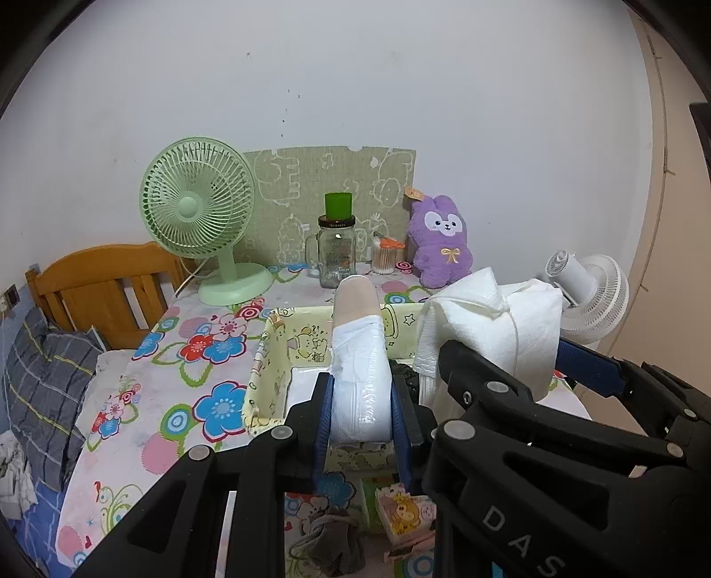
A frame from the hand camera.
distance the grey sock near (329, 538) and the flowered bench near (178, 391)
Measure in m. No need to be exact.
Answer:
~0.29 meters
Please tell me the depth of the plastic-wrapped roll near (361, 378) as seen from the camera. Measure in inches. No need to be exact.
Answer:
~4 inches
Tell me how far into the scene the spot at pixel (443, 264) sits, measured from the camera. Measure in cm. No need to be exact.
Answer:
~54 centimeters
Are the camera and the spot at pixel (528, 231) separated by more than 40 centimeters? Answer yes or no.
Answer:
yes
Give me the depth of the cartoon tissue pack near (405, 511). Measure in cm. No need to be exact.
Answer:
~16 centimeters
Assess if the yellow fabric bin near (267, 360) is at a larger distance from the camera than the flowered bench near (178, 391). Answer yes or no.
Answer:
no
